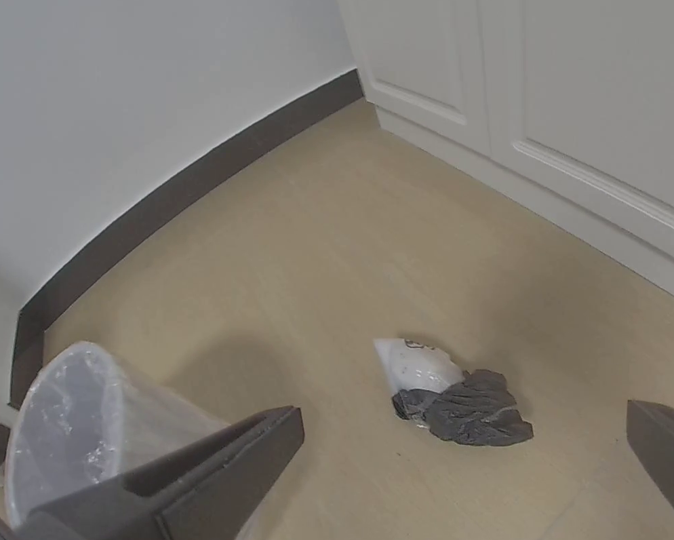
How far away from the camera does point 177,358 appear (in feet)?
2.120

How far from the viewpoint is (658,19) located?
0.545 feet

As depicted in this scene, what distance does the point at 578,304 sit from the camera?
0.414 m

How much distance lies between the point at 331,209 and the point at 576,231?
0.476m

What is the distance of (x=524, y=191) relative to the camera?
515 millimetres

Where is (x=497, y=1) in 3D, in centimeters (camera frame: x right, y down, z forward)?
(16.6, -31.7, 31.1)

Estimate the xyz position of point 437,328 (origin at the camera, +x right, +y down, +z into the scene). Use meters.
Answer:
(0.140, 0.085, 0.490)

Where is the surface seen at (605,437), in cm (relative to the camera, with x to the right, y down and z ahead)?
(29.5, 21.0, 31.0)

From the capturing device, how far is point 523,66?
0.343m

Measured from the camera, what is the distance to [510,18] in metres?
0.311

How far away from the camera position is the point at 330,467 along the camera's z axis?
0.436m

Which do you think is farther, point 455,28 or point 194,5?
point 194,5

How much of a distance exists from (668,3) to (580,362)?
0.420 m

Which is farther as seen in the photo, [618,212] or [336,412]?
[336,412]

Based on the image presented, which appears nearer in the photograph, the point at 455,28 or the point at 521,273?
the point at 455,28

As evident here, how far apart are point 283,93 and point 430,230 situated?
1.916ft

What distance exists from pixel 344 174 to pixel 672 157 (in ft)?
2.137

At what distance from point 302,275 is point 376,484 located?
36.8 cm

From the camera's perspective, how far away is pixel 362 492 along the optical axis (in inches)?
15.81

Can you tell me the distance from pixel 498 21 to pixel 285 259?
1.759ft

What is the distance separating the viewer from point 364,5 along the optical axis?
552 mm

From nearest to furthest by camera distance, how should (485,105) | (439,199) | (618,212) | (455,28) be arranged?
1. (618,212)
2. (455,28)
3. (485,105)
4. (439,199)

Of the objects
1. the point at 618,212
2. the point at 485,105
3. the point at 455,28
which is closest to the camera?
the point at 618,212
